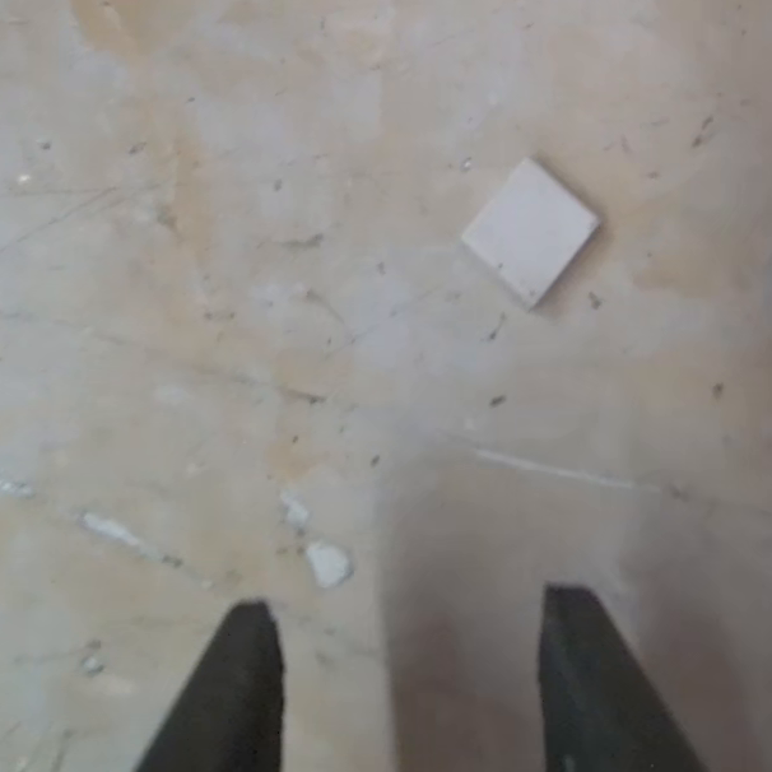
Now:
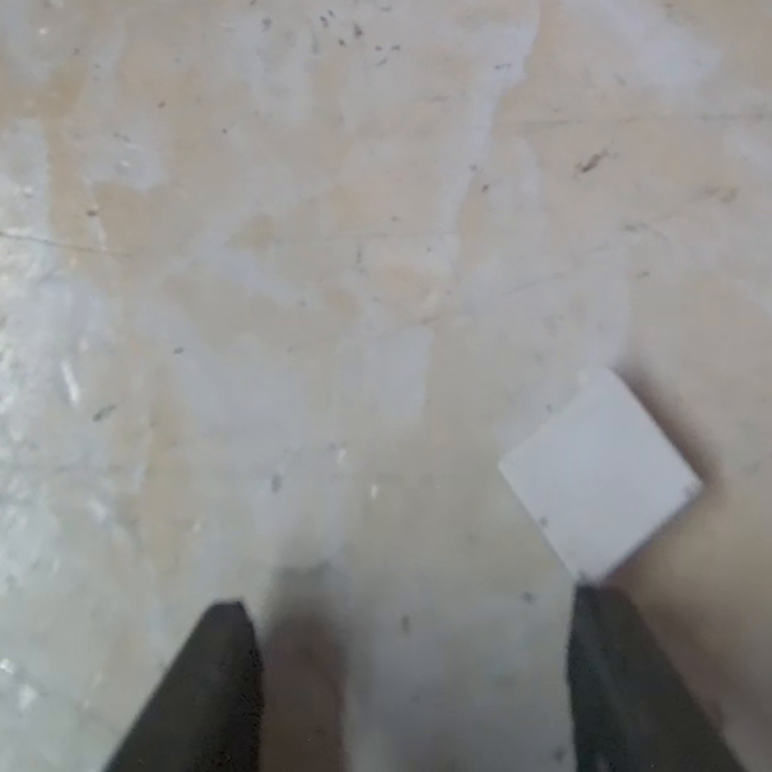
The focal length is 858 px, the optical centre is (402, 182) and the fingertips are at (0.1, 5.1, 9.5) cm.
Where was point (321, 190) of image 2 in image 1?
out of view
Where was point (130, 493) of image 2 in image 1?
[166, 202]
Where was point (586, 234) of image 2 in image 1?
[487, 1]
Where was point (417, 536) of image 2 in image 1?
[385, 210]
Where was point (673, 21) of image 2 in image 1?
out of view
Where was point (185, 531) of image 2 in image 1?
[212, 223]
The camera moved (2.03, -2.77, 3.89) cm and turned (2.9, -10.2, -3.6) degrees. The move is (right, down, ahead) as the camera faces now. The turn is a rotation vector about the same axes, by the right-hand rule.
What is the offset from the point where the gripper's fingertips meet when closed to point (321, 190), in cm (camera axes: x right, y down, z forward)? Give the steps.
In image 1: out of view, so can't triangulate
Depth ≈ 11.8 cm
Right of the camera = (x − centre x) × depth ÷ focal length = (321 − 402) × 11.8 ÷ 858 = -1.1 cm
Down from the camera = (y − centre y) × depth ÷ focal length = (190 − 182) × 11.8 ÷ 858 = 0.1 cm
From the fingertips = (right, down, depth) − fingertips = (-1.1, 0.1, 11.8) − (0.1, 5.1, 9.5) = (-1.2, -5.0, 2.3) cm
If I closed now, would that point be between the fingertips? no
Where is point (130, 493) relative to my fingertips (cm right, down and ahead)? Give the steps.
In image 1: (166, 202)
Lens distortion: small
With the camera's turn undone = (166, 202) rotated by (-2.9, 10.2, 3.6) degrees = (322, 235)
Parallax in y = 235 − 493 = -258 px
Pixels from centre = 235 − 182 = 53 px
Depth = (focal length × move down − pixels from centre × move ahead) ÷ parallax = (858 × (-2.77) − 53 × 3.89) ÷ (-258) = (-2376.66 − 206.17) ÷ (-258) = -2582.83 ÷ (-258) = 10.0 cm
Right of the camera ≈ -3.2 cm
Down from the camera ≈ 3.4 cm
From the fingertips = (right, down, depth) − fingertips = (-3.2, 3.4, 10.0) − (0.1, 5.1, 9.5) = (-3.3, -1.7, 0.5) cm
If I closed now, would that point be between the fingertips? maybe
